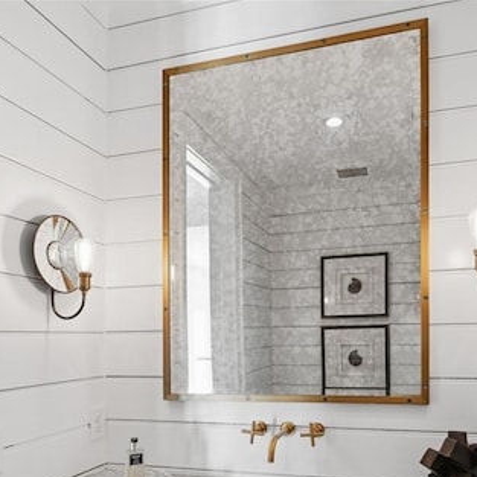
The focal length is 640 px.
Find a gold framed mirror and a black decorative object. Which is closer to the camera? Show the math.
Gold framed mirror: at (297, 221), depth ~ 198.3 cm
Black decorative object: at (470, 474), depth ~ 163.6 cm
Depths: 163.6 < 198.3
Closer to the camera: black decorative object
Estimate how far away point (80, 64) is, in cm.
207.7
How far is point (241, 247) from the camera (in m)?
2.045
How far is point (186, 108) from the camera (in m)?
2.136
